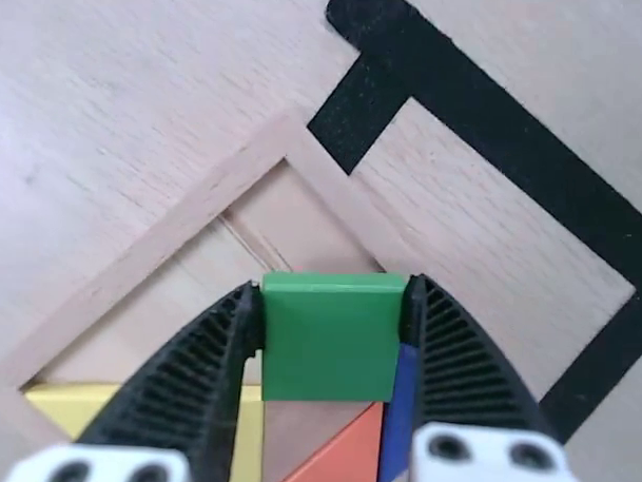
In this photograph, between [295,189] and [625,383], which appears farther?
[625,383]

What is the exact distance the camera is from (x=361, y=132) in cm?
14.3

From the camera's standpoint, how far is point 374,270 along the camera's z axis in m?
0.15

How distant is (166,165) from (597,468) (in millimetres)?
179

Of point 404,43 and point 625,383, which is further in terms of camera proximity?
point 625,383

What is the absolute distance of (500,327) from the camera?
0.519 feet

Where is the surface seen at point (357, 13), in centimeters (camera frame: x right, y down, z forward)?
(1.1, -6.5, 13.7)

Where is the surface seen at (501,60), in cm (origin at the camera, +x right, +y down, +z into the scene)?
(5.3, -5.3, 14.3)

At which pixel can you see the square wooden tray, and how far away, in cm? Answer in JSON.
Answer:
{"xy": [173, 235], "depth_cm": 13.8}

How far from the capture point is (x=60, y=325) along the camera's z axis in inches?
5.57

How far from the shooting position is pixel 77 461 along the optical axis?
7.3 centimetres

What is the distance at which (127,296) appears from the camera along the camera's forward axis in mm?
142

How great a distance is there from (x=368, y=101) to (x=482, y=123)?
35mm

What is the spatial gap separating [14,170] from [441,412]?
0.13 metres

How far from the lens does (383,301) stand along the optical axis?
129 mm

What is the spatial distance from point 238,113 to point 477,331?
87 millimetres

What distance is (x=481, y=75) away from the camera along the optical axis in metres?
0.14
